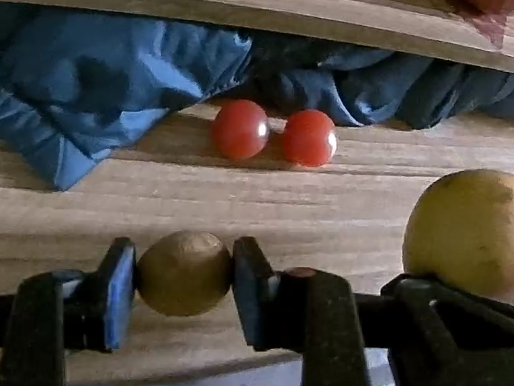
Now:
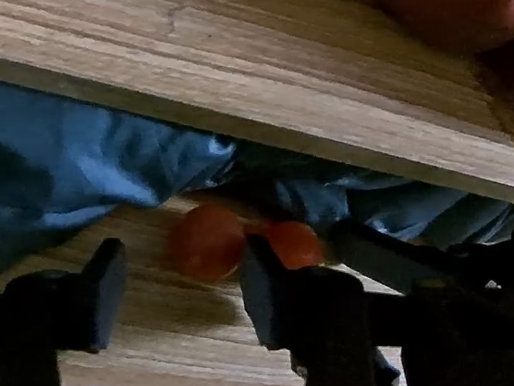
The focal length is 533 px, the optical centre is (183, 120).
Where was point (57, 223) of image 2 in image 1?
[130, 123]
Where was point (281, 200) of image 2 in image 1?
[285, 91]
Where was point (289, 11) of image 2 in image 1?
out of view
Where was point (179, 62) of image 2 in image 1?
out of view
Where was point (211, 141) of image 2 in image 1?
[235, 36]
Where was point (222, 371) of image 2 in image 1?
[273, 226]
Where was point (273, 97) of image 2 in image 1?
out of view
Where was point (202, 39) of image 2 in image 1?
out of view
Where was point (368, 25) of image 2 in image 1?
out of view
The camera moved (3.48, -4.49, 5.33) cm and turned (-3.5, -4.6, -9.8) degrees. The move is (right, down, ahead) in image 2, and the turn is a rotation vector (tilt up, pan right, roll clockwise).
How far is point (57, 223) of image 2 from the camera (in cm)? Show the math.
Same point in image 1: (130, 123)
Lens distortion: small
With the camera's turn undone = (130, 123) rotated by (3.5, 4.6, 9.8) degrees = (176, 85)
Shift in y = 85 - 223 = -138 px
Pixels from centre = 85 - 120 = -35 px
Depth = (focal length * move down - pixels from centre * move ahead) / shift = (533 * (-4.49) - (-35) * 5.33) / (-138) = (-2393.17 - (-186.55)) / (-138) = -2206.62 / (-138) = 16.0 cm
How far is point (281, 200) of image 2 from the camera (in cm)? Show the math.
Same point in image 1: (285, 91)
Lens distortion: small
With the camera's turn undone = (285, 91) rotated by (3.5, 4.6, 9.8) degrees = (337, 79)
Shift in y = 79 - 200 = -121 px
Pixels from centre = 79 - 120 = -41 px
Depth = (focal length * move down - pixels from centre * move ahead) / shift = (533 * (-4.49) - (-41) * 5.33) / (-121) = (-2393.17 - (-218.53)) / (-121) = -2174.64 / (-121) = 18.0 cm
